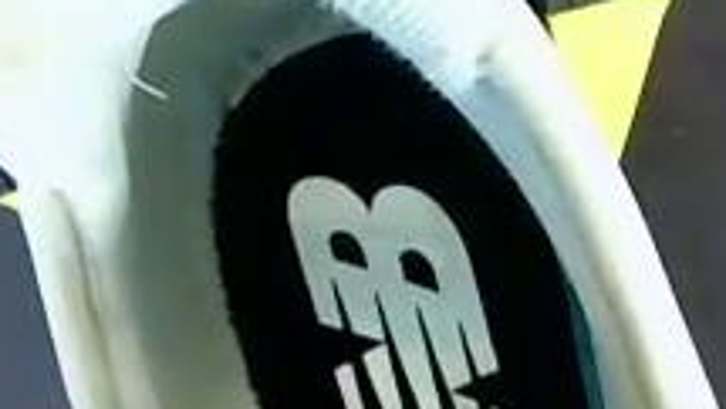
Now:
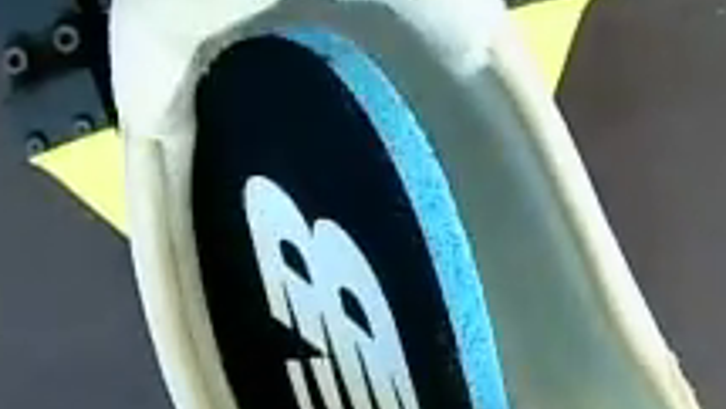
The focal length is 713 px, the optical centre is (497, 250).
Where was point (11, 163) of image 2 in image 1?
hidden
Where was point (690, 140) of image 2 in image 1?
out of view
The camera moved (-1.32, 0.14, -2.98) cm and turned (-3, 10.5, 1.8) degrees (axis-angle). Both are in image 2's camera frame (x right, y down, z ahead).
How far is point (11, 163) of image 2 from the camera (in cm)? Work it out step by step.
Match in image 1: hidden, so can't triangulate
Estimated depth ≈ 16.0 cm
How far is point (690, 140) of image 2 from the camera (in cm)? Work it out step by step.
Match in image 1: out of view, so can't triangulate
Estimated depth ≈ 20.7 cm
